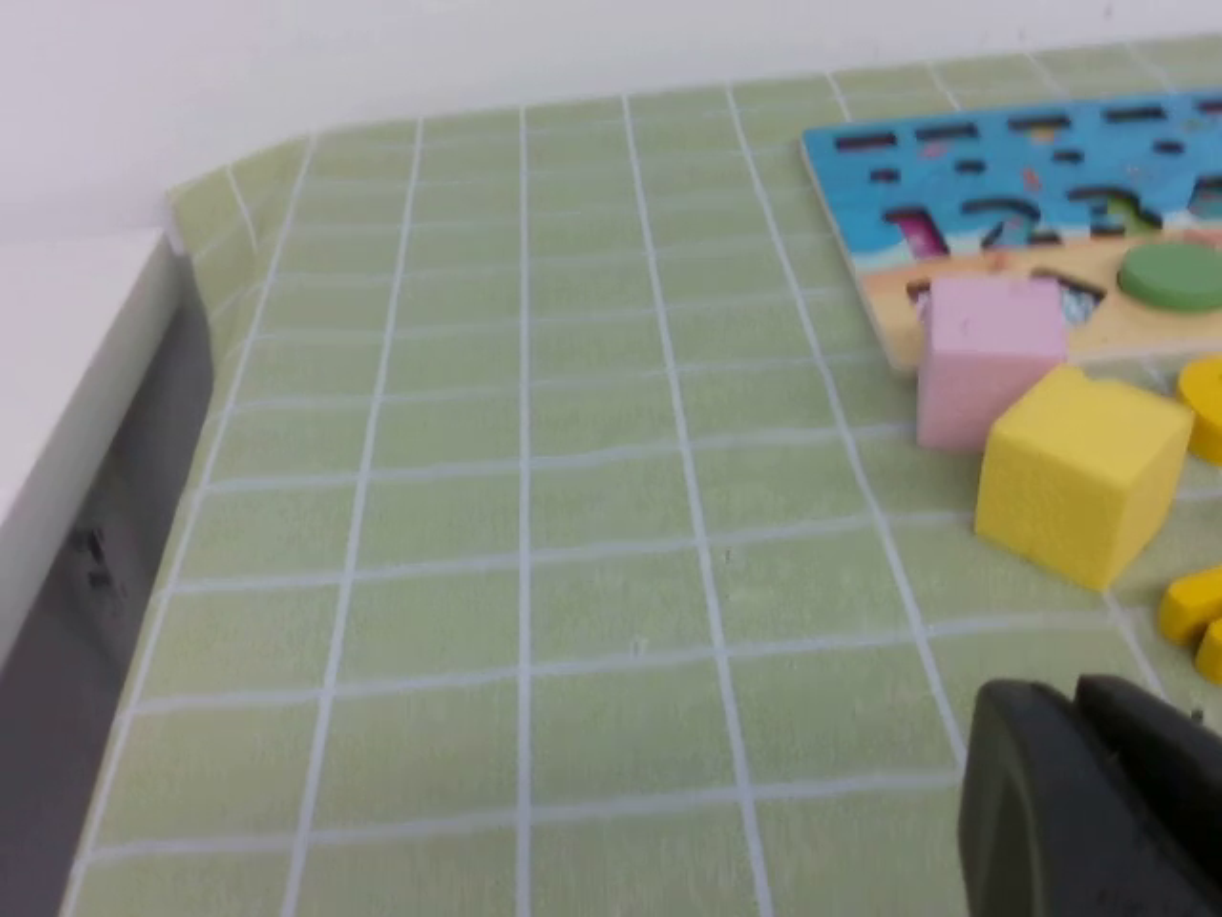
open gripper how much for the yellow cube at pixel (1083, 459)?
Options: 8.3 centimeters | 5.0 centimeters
5.0 centimeters
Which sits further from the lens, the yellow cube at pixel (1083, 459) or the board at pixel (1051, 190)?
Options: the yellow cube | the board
the board
